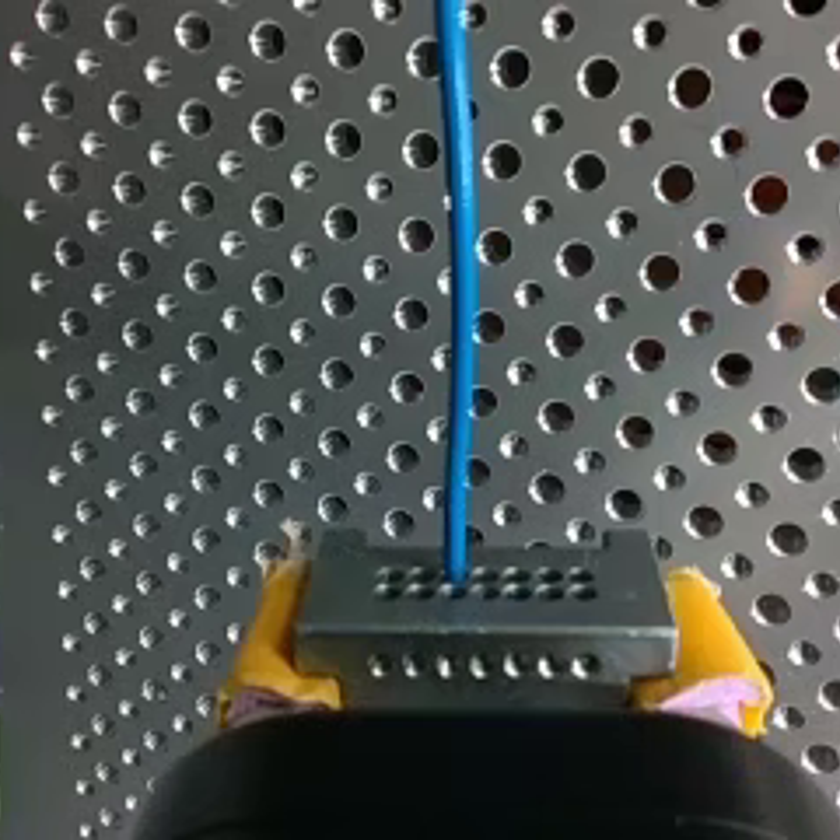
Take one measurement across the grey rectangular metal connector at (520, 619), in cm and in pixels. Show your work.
Real size ≈ 4.0 cm
Opposite edges: (302, 619), (670, 619)
Size in the image = 670 - 302 = 368 px
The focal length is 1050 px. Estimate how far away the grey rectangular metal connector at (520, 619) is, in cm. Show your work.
Depth = focal length × real size / size in the image = 1050 × 4.0 / 368 = 11.4 cm
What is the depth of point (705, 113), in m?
0.229
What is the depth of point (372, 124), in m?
0.252
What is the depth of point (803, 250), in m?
0.238
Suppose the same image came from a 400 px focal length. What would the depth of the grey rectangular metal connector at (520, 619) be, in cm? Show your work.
Depth = focal length × real size / size in the image = 400 × 4.0 / 368 = 4.3 cm
